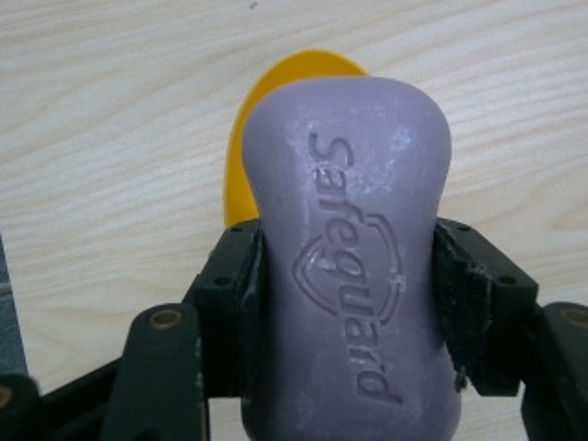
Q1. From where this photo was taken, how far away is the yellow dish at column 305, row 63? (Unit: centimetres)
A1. 16 centimetres

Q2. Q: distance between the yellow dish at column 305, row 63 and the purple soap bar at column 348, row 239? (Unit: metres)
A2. 0.10 metres

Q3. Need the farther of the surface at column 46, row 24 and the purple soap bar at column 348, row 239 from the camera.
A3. The surface at column 46, row 24

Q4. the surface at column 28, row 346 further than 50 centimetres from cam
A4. No

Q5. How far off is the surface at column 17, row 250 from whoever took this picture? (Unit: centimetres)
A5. 22 centimetres

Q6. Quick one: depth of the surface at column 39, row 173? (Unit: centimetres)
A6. 22 centimetres

